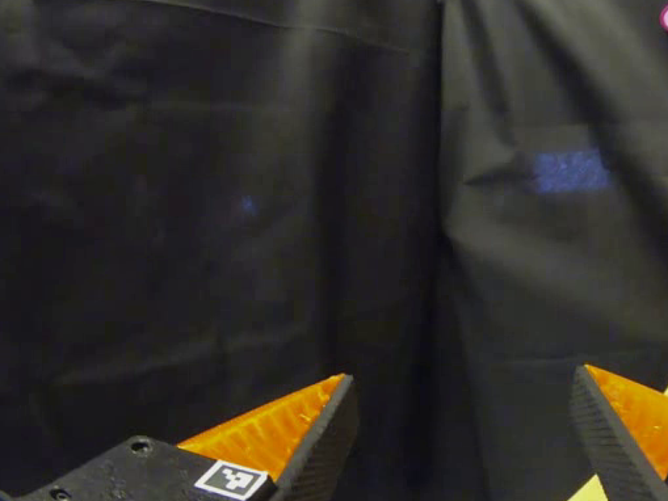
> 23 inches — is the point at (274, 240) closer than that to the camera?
Yes.
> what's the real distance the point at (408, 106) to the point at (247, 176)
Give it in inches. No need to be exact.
About 11 inches.
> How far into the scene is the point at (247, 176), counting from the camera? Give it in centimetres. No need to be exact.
About 40 centimetres.
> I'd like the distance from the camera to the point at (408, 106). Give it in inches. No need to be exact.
About 22 inches.
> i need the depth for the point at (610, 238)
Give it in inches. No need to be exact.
About 21 inches.
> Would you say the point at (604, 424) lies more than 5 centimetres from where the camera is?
Yes.
